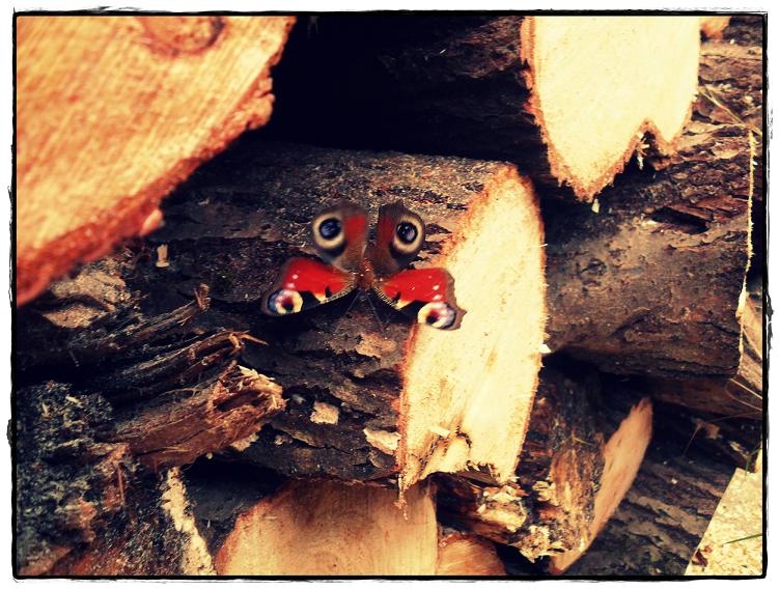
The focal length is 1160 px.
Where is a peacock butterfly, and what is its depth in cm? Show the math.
Pixel: (366, 267)
Opposite edges: (287, 260), (453, 279)
Size in the image = √((453 − 287)² + (279 − 260)²) = 167 px
Physical size ≈ 4.7 cm
Distance from the camera = focal length × physical size / size in the image = 1160 × 4.7 / 167 = 32.6 cm
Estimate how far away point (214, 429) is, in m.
0.324
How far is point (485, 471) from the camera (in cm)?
37.8
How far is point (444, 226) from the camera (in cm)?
33.1
